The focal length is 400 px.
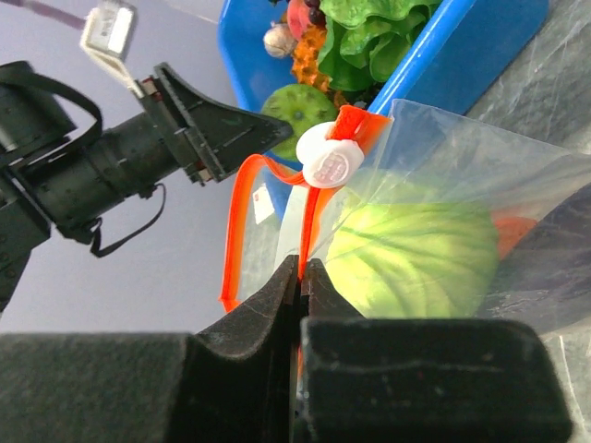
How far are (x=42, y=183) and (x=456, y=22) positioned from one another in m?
0.314

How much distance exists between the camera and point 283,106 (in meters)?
0.372

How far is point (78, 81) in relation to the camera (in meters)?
0.706

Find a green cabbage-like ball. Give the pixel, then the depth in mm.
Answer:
(419,248), 202 mm

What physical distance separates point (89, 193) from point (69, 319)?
1.372 feet

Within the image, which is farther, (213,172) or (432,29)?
(213,172)

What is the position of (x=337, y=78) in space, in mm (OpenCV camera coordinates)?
(38, -127, 354)

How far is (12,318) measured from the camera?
61.0cm

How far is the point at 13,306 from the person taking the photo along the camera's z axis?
612 mm

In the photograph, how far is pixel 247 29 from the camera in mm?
594

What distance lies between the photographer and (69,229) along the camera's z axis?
0.330 metres

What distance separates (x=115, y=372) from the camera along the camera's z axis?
1.31 inches

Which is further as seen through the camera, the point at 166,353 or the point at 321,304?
the point at 321,304

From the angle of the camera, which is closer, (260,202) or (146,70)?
(260,202)

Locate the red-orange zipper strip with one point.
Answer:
(233, 239)

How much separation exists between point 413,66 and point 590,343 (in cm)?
23.3

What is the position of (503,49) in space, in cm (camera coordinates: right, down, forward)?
(16.7, -13.8, 30.9)

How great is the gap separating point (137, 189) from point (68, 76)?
1.614 feet

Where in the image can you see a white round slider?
(331, 160)

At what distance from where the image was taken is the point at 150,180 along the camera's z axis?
340mm
